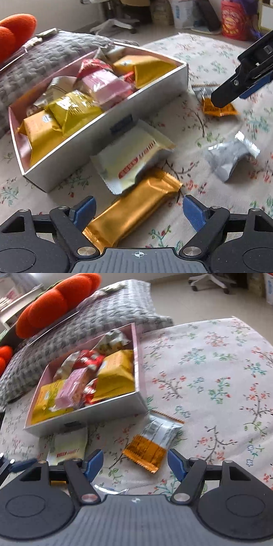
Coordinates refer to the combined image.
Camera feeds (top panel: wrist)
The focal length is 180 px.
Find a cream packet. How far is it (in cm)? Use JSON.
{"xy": [132, 155], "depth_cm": 19.4}
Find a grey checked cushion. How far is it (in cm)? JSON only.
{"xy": [7, 73], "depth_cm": 30.2}
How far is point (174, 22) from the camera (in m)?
1.38
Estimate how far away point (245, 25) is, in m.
0.99
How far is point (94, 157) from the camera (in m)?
0.20
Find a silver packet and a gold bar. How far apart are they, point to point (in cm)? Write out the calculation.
Silver packet: at (228, 157), depth ≈ 16.9 cm
Gold bar: at (153, 194), depth ≈ 17.0 cm
Offset across the image ≈ 8.5 cm
Depth offset = 17.0 − 16.9 = 0.1 cm
Total distance = √(offset across the image² + depth offset²) = √(8.5² + 0.1²) = 8.5 cm
